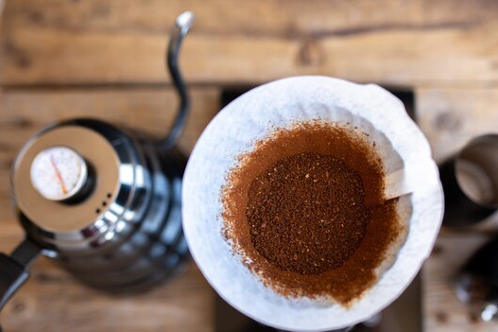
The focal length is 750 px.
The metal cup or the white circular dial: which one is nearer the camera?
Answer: The white circular dial
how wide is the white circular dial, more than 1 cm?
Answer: Yes
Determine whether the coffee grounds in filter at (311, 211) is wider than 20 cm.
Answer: No
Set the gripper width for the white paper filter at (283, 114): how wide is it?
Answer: About 12.3 cm
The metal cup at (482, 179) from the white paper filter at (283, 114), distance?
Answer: About 16.2 cm
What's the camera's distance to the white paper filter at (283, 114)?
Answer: About 37.1 cm
